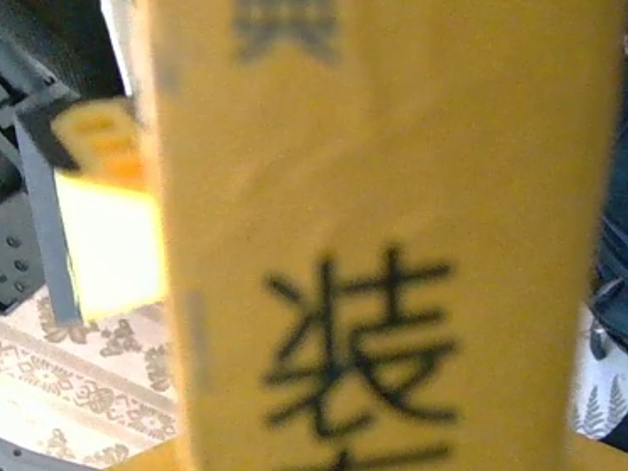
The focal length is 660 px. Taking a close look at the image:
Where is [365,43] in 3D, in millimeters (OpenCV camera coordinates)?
(3, -13, 43)

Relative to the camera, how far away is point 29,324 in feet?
2.505

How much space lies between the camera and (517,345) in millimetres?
52

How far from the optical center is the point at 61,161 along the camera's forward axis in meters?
0.157

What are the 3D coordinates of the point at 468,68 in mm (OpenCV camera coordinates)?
(11, -12, 44)

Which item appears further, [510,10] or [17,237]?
[17,237]

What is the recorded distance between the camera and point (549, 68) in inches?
1.76

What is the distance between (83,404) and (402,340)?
0.811m

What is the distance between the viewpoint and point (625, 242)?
14.70 inches

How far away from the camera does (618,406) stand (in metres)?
0.436

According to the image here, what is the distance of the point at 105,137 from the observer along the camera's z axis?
172mm

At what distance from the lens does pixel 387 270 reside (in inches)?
1.93

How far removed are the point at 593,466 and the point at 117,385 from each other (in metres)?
0.790

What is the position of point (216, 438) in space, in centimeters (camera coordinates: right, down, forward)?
(-0.7, 1.6, 5.3)

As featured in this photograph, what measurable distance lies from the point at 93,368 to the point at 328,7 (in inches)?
31.77

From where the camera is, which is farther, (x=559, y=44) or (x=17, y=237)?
(x=17, y=237)

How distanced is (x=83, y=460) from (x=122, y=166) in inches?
28.87

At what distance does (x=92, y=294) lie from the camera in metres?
0.159

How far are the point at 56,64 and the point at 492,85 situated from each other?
24.2 centimetres

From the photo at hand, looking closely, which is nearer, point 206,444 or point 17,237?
point 206,444

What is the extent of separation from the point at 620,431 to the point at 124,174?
388 millimetres
